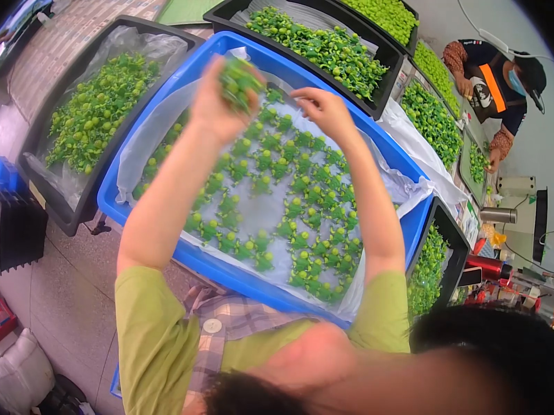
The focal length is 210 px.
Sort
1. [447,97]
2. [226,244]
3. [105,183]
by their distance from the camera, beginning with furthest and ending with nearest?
[447,97]
[226,244]
[105,183]

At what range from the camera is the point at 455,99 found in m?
0.56

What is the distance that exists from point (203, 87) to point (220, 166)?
0.586ft

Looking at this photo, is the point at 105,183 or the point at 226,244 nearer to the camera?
the point at 105,183

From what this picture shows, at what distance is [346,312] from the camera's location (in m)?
0.41

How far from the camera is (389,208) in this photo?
1.010 feet

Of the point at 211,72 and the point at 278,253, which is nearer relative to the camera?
the point at 211,72

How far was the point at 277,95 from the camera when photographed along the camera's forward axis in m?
0.40

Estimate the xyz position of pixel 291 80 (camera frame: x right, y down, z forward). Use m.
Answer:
(0.031, -0.252, 0.370)

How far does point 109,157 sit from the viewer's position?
0.26 m

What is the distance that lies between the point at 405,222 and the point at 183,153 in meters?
0.48

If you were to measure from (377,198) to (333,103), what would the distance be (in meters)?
0.16

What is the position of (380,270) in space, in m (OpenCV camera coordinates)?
(0.169, 0.100, 0.306)

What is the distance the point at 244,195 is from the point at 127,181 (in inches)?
8.73

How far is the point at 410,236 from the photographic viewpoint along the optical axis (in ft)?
1.43

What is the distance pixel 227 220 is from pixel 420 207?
0.44 metres

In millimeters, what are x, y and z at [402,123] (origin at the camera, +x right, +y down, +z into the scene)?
(302, -204, 419)

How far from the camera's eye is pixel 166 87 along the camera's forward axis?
11.03 inches

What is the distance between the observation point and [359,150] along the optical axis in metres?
0.30

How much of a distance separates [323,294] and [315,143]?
0.32 m

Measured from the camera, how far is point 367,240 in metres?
0.33

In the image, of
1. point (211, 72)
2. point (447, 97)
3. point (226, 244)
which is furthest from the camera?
point (447, 97)

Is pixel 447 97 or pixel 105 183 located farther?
pixel 447 97
